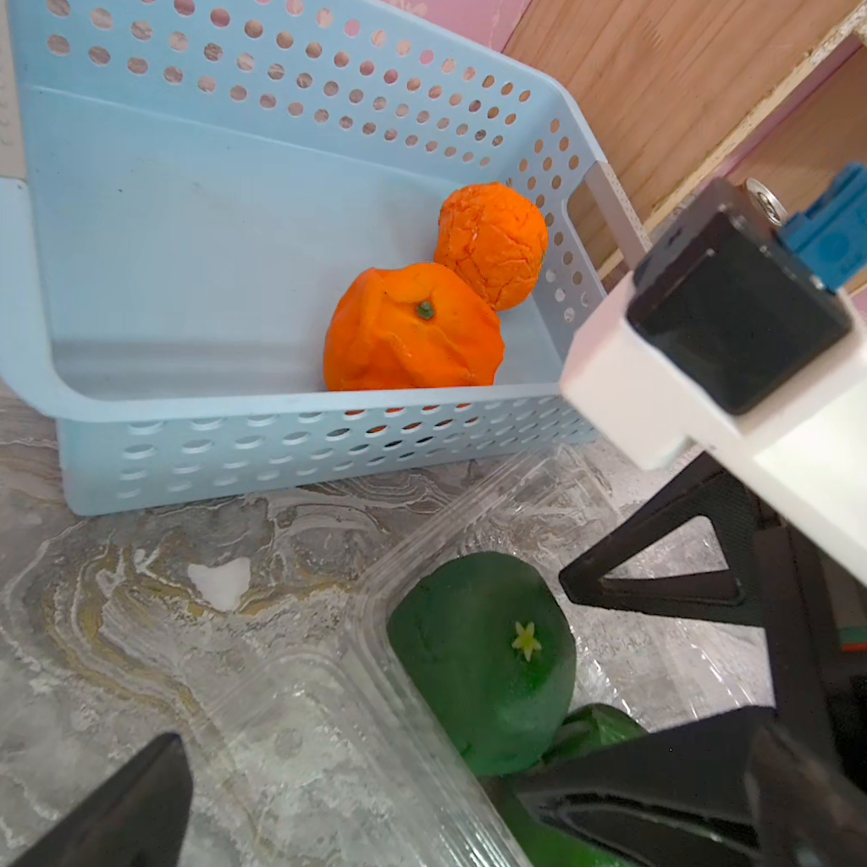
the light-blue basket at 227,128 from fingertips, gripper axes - Left by 13 centimeters, up by 9 centimeters, forward by 27 centimeters
